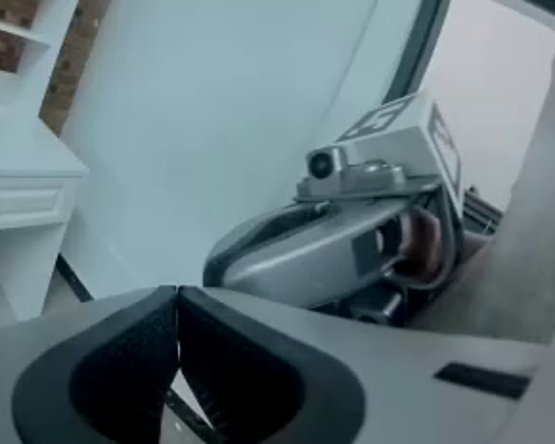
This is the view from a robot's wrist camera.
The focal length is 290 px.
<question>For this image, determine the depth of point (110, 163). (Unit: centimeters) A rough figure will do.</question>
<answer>98</answer>
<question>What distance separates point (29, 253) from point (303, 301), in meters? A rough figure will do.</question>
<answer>1.05</answer>
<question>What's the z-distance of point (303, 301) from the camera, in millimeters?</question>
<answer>126</answer>
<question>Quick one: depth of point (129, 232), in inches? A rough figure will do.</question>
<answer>40</answer>
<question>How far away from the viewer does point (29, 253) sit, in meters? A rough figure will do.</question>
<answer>0.76</answer>
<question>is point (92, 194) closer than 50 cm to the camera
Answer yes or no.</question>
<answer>no</answer>
